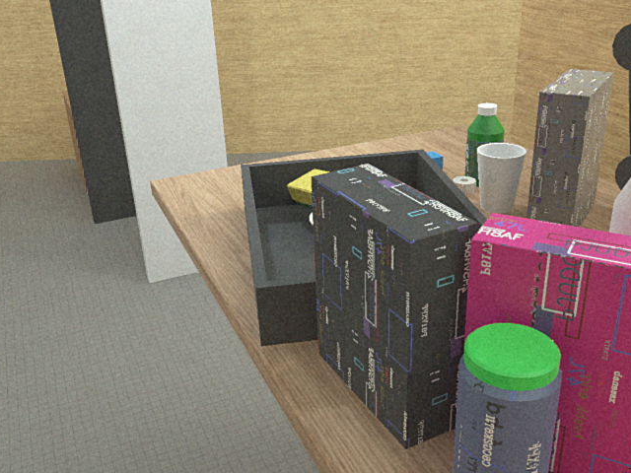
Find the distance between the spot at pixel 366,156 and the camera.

Around 109 centimetres.

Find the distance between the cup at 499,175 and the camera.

Around 102 centimetres.

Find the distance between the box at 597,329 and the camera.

Around 50 centimetres.

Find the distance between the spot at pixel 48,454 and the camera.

Around 189 centimetres.

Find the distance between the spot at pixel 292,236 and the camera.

Around 100 centimetres.

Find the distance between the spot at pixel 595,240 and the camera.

Around 51 centimetres.

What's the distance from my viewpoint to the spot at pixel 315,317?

Around 75 centimetres.

